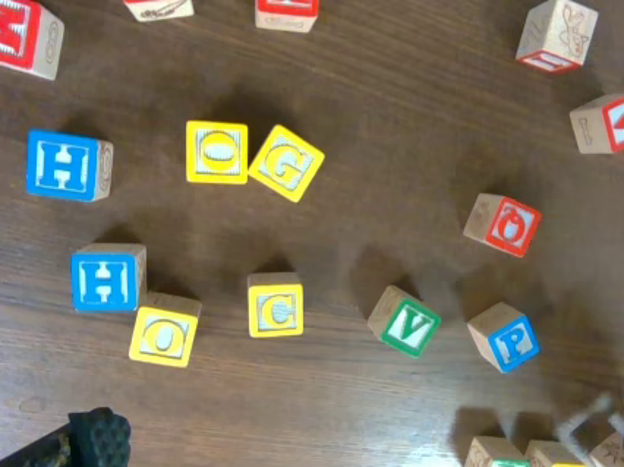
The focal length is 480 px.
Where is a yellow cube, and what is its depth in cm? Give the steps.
Pixel: (289, 160)
Endpoints: (261, 148), (312, 179)
Size in the image = √((312 - 261)² + (179 - 148)²) = 60 px
Actual size ≈ 3.1 cm
Distance from the camera = focal length · actual size / size in the image = 480 · 3.1 / 60 = 24.8 cm
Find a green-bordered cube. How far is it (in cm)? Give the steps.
Pixel: (402, 321)
Endpoints: (377, 306), (431, 339)
Size in the image = √((431 - 377)² + (339 - 306)²) = 63 px
Actual size ≈ 3.9 cm
Distance from the camera = focal length · actual size / size in the image = 480 · 3.9 / 63 = 29.7 cm
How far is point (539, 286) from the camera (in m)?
0.341
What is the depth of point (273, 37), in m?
0.266
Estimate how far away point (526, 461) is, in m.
0.335
